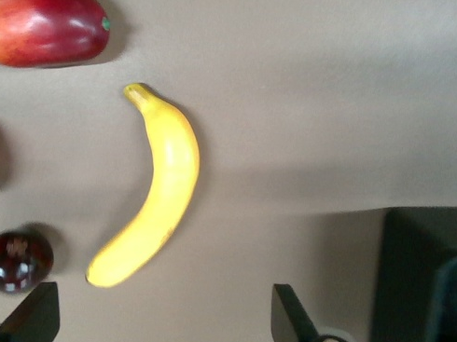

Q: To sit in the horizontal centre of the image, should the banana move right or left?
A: Right.
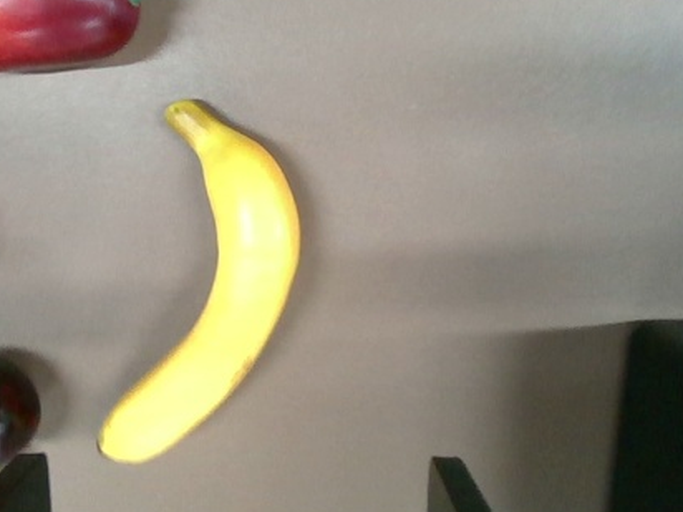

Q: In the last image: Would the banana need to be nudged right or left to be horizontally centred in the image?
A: Right.
